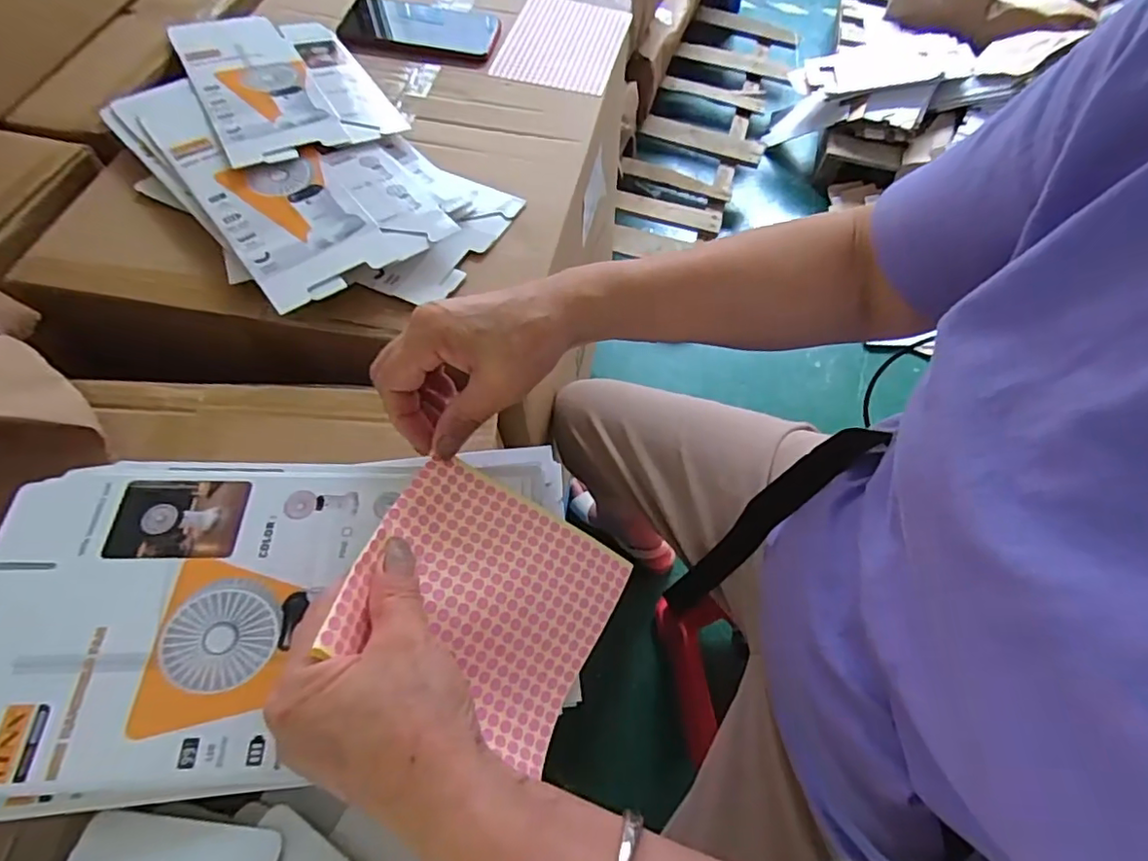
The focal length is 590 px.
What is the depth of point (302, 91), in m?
0.564
